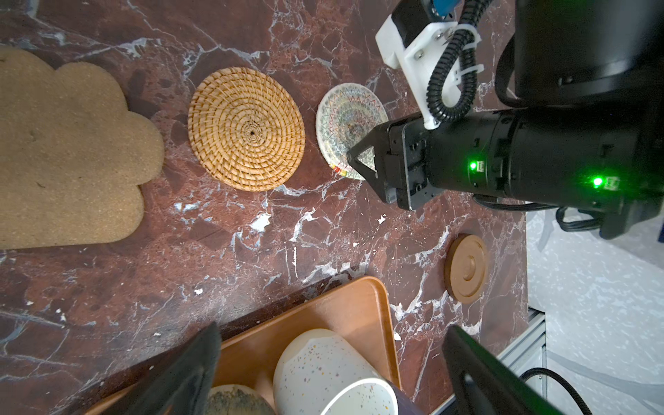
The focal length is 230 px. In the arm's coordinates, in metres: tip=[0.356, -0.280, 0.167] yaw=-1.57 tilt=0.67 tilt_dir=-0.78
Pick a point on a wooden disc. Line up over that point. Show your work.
Wooden disc: pixel (465, 267)
Spot straight below the gripper: (250, 260)
Error right in the image ≈ 0.347 m
Error up in the image ≈ -0.047 m
Image right, in the arm's axes = (cos(yaw), sin(yaw)) = (cos(-1.57), sin(-1.57)) = (0.001, -1.000)
Image up, in the arm's axes = (-sin(yaw), cos(yaw)) = (1.000, 0.001)
Move = error right × image right + error up × image up = 0.347 × (0.001, -1.000) + (-0.047) × (1.000, 0.001) = (-0.047, -0.347) m
New position = tip + move = (0.356, -0.280) + (-0.047, -0.347) = (0.309, -0.627) m
Distance to move = √((-0.047)² + (-0.347)²) = 0.350 m
Lined up before moving (within 0.02 m)? 0.350 ≥ 0.02, so no
